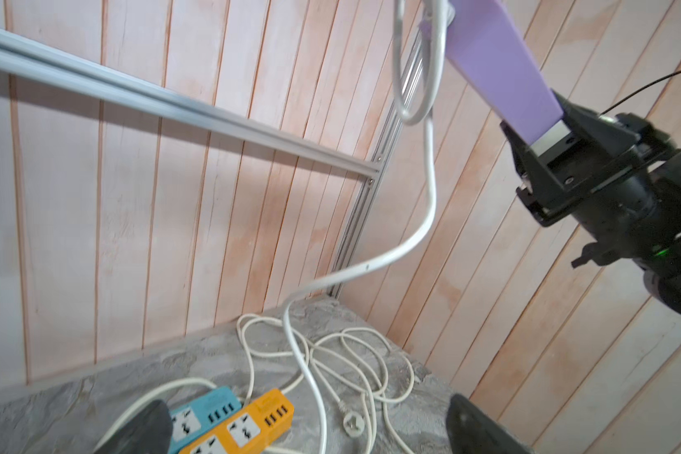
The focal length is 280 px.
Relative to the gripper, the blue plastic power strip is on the left.
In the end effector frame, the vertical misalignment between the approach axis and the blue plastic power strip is 26.6 cm down.
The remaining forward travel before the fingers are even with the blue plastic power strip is 18.4 cm.
